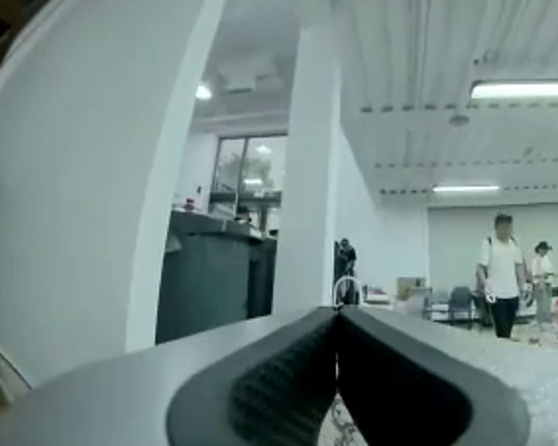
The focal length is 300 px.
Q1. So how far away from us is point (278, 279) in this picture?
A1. 1.47 metres.

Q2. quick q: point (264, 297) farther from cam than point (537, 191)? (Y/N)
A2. N.

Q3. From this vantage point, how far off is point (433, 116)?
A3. 2.92 metres.

